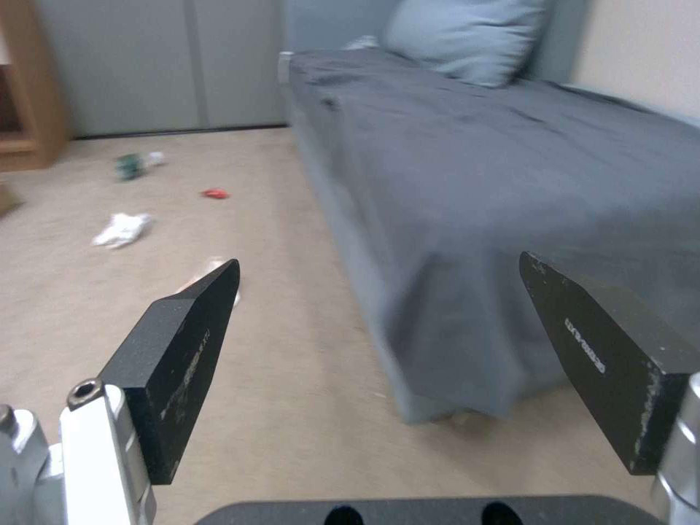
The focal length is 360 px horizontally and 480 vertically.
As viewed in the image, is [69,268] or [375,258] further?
[69,268]

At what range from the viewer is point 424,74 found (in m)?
1.07

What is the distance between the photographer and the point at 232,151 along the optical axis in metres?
1.47

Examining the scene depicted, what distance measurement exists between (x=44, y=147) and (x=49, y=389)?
102.8cm

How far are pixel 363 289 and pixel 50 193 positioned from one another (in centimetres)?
112.0

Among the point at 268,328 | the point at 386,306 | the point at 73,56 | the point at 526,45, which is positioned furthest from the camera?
the point at 73,56

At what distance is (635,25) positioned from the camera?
0.91 metres

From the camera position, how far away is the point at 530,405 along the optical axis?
62.6 centimetres

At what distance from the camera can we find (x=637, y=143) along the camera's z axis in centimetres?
64.1

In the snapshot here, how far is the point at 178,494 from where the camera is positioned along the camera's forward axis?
488mm

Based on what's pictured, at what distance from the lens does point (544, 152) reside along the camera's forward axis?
576mm

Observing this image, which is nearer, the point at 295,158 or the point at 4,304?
the point at 4,304

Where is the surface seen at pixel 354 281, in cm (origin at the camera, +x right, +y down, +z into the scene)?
(0.6, 3.3, 74.7)

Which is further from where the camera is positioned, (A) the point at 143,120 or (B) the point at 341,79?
(A) the point at 143,120

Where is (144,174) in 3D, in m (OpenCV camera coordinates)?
(-0.751, -0.234, 1.270)

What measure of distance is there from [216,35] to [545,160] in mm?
1466

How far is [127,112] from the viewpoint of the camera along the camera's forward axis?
154.8 cm

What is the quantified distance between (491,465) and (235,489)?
37.9 cm

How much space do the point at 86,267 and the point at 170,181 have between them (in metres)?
0.44

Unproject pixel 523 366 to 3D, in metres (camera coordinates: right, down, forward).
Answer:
(0.211, 0.097, 0.434)

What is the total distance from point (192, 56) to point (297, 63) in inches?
27.35

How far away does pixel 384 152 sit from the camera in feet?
1.81

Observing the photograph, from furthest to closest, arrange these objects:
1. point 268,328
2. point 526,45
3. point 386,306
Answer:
point 526,45, point 268,328, point 386,306
